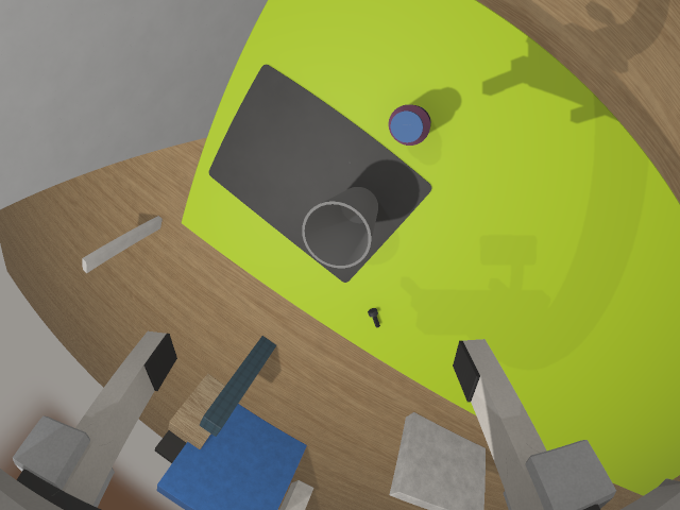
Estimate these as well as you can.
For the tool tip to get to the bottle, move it 7 centimetres right, 8 centimetres up and 21 centimetres forward.
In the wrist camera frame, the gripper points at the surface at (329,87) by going up.
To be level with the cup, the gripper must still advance 31 centimetres.
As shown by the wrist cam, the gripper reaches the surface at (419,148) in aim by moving up.
